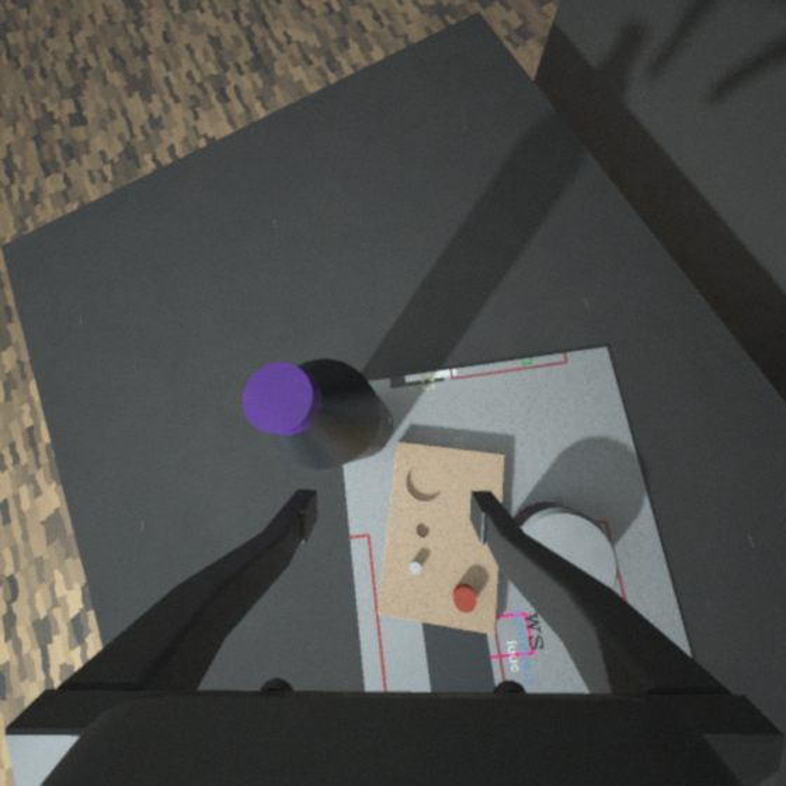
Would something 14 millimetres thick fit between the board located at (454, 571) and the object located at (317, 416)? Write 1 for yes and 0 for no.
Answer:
0
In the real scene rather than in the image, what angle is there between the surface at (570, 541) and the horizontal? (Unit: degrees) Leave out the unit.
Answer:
0
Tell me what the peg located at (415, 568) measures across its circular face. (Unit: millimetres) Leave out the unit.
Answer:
10
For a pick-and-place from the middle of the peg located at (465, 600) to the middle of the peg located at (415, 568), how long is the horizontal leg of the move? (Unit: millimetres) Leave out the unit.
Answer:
50
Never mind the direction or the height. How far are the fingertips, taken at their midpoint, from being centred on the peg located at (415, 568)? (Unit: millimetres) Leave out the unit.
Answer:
88
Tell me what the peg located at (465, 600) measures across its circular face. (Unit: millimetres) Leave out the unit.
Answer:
20
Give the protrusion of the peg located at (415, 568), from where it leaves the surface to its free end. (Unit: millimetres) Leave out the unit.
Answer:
6
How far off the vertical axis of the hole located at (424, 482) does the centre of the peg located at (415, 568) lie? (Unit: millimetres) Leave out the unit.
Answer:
76
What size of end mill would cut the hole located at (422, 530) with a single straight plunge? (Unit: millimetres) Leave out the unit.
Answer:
13
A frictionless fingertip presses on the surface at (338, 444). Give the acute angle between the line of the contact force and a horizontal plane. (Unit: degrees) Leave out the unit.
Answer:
29
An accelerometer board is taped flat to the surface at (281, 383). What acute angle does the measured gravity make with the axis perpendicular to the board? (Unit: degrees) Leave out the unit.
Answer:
0
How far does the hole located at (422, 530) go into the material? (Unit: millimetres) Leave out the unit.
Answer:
4
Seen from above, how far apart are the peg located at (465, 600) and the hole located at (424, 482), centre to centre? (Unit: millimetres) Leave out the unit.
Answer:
105
